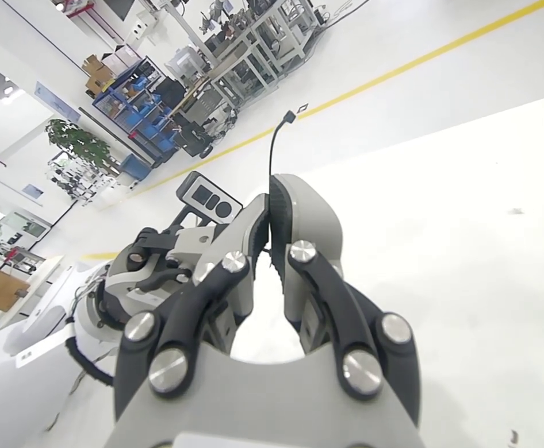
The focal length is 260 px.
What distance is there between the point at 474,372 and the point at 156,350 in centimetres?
29.2

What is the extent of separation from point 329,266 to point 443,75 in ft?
6.73

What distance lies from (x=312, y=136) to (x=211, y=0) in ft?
10.66

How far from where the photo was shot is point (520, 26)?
1.35 m

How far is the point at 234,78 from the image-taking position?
387.8 cm

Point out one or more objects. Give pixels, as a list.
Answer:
- thin black zip tie (289, 117)

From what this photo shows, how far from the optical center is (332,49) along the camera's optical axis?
3.04 meters

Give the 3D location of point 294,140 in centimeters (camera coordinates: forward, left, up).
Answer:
(229.0, -20.9, 78.7)

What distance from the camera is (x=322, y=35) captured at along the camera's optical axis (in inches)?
143.09

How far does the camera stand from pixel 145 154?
16.686 feet

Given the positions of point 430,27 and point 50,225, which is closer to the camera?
point 430,27

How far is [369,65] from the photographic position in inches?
86.82

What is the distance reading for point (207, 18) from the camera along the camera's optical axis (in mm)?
3097

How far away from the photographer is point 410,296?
31.5 cm

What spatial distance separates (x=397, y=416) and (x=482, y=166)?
15.95 inches

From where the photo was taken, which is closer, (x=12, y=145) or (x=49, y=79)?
(x=49, y=79)

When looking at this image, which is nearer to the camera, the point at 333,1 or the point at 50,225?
the point at 333,1

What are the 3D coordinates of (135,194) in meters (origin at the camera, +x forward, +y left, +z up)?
(4.845, 2.625, 0.592)
